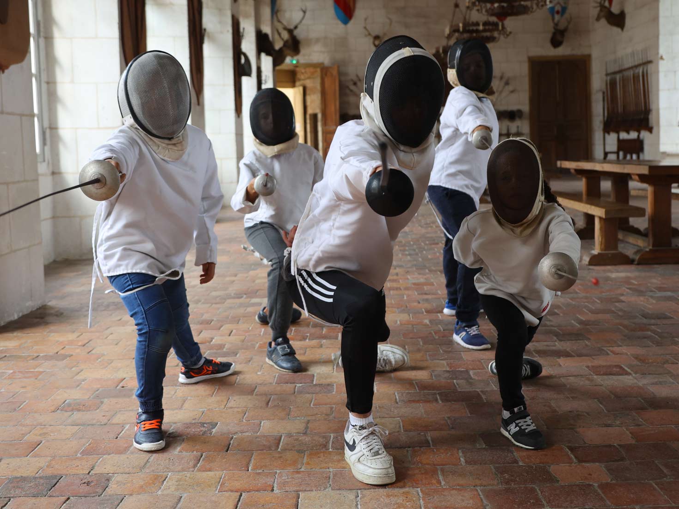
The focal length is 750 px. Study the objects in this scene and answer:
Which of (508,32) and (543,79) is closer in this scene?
(508,32)

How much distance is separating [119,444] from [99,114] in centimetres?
516

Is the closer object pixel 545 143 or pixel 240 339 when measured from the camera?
pixel 240 339

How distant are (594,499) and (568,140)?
61.1 ft

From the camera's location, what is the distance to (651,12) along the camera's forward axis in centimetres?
1581

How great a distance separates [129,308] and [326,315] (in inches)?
28.6

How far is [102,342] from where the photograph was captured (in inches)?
160

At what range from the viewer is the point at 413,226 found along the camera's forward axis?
9.63m

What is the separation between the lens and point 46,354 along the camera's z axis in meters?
3.86

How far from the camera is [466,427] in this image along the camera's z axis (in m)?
2.72

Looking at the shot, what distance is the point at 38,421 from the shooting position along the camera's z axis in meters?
2.88

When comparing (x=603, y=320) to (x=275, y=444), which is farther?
(x=603, y=320)

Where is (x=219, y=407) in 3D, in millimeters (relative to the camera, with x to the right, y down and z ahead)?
(-480, 616, 3005)

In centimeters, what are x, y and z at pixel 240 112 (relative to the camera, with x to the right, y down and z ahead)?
(-177, -255, 1340)

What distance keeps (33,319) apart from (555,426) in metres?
3.37

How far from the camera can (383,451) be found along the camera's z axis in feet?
7.70

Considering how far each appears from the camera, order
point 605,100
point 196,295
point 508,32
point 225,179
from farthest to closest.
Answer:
point 605,100 > point 508,32 > point 225,179 > point 196,295

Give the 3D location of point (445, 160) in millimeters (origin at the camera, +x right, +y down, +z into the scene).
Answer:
(574, -510, 4044)

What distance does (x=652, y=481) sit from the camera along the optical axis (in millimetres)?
2221

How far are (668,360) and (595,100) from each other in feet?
56.6

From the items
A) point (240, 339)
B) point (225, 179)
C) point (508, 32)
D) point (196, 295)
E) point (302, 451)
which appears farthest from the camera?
point (508, 32)

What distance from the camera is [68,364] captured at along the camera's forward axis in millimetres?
3668

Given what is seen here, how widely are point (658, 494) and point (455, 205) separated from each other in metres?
2.12
